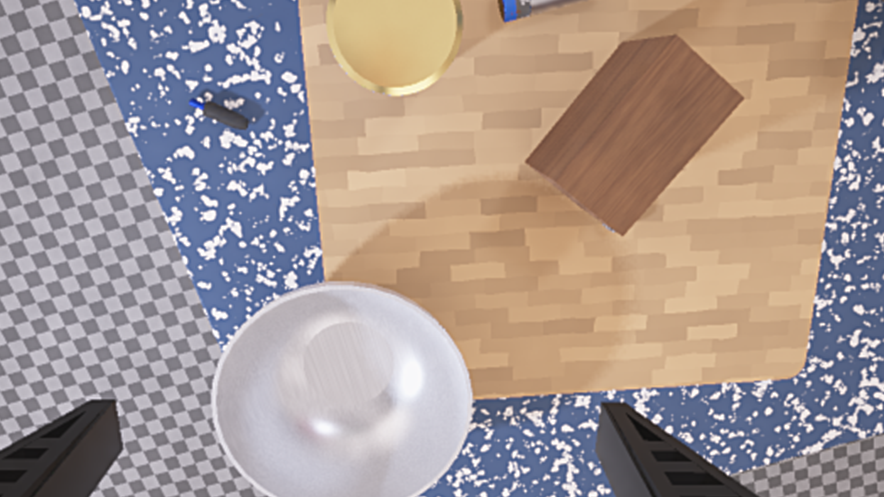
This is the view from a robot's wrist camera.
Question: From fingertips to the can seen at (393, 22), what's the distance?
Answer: 26.5 centimeters

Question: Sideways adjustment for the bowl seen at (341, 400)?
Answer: Left 4.7 centimeters

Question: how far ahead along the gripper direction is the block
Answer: 27.3 centimeters

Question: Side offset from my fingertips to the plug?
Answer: Left 12.1 centimeters

